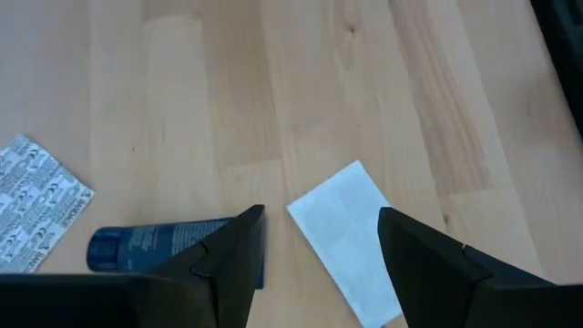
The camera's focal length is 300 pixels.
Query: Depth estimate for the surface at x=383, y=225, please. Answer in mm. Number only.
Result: 101
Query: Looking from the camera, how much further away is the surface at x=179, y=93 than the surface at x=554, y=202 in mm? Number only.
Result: 40
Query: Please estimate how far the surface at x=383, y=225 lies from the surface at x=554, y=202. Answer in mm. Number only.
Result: 149
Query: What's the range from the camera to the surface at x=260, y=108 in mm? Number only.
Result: 209
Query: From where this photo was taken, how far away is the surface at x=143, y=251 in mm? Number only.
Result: 174
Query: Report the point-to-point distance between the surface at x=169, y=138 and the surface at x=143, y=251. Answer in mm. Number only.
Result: 80
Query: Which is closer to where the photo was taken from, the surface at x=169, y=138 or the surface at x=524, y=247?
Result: surface at x=524, y=247
